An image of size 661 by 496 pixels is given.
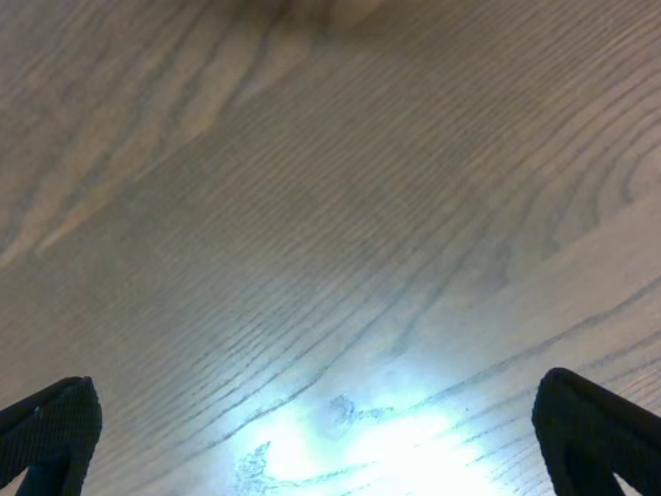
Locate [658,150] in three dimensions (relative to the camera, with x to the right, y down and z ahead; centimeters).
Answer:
(19.2, -5.7, 26.7)

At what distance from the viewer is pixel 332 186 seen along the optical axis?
10.47 inches

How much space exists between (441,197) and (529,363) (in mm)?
117

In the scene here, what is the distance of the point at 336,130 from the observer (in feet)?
0.860

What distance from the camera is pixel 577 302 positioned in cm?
27.7

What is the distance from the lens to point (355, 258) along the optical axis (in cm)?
27.1

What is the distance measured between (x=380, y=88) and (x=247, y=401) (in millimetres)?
208

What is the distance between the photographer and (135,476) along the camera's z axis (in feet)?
0.941

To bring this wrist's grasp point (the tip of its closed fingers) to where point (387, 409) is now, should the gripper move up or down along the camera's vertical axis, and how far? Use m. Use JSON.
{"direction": "down", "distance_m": 0.068}

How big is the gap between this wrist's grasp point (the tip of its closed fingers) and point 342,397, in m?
0.197

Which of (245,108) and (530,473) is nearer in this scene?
(245,108)

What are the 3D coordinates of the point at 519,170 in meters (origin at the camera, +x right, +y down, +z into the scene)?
(0.111, -0.046, 0.267)

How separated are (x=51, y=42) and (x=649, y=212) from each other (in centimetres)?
36.8

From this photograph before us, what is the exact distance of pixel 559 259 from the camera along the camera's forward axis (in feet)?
0.897

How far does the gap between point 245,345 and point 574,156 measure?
0.227 metres

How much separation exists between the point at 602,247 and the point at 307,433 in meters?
0.214

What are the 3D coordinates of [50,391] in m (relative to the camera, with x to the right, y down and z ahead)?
(-0.053, 0.027, 0.082)

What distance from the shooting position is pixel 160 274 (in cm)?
27.1

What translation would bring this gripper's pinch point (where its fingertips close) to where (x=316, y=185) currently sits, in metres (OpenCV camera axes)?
(-0.005, -0.072, 0.171)

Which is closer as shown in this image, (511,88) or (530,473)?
(511,88)

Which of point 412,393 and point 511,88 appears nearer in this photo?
point 511,88

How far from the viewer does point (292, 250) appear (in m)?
0.270

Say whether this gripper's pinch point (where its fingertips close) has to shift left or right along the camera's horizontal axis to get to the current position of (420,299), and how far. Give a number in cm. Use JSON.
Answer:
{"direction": "right", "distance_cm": 5.9}

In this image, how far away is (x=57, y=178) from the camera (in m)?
0.263
